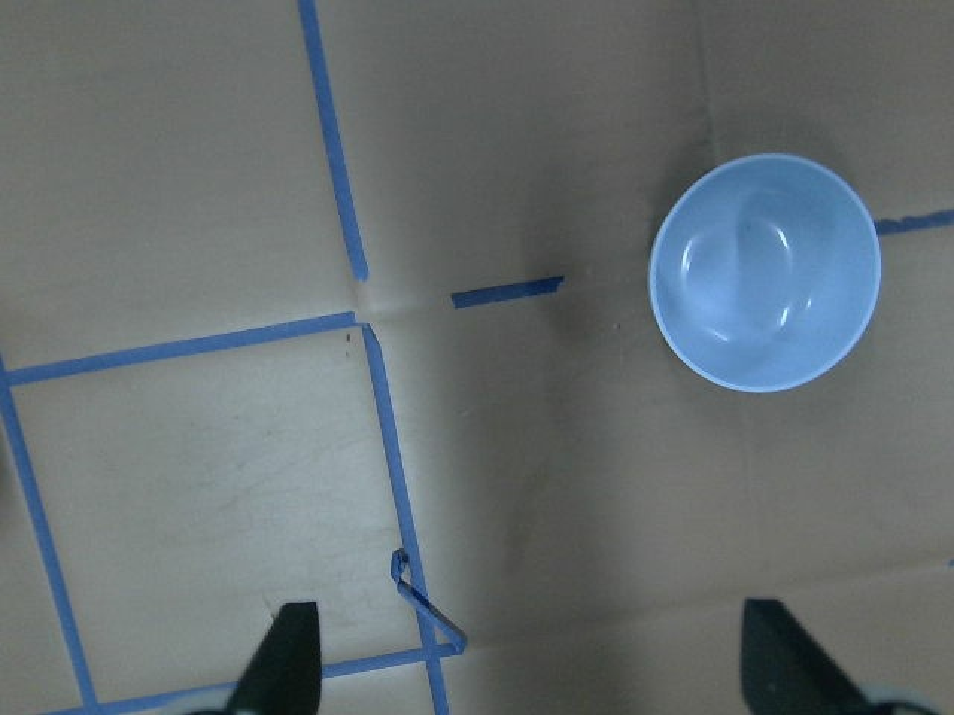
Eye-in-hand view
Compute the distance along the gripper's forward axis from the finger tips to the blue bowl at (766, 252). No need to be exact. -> 0.29 metres
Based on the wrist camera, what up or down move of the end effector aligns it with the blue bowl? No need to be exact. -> Up by 0.10 metres
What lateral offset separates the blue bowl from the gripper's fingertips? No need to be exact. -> Right by 0.17 metres
